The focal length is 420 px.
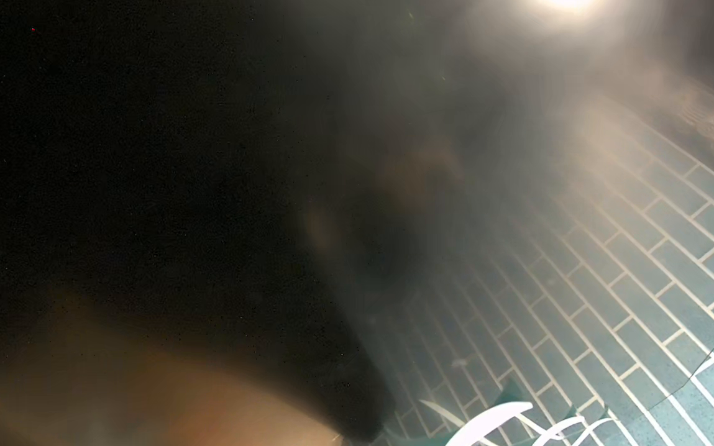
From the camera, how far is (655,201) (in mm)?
77

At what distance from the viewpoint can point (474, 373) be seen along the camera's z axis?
0.075m

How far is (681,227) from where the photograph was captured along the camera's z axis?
0.277ft

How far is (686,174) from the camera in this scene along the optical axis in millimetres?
75

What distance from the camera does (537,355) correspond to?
3.17 inches

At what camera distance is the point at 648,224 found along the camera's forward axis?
81mm

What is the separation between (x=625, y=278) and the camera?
0.087 metres

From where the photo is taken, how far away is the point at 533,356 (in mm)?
80

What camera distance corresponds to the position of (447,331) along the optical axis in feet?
0.218
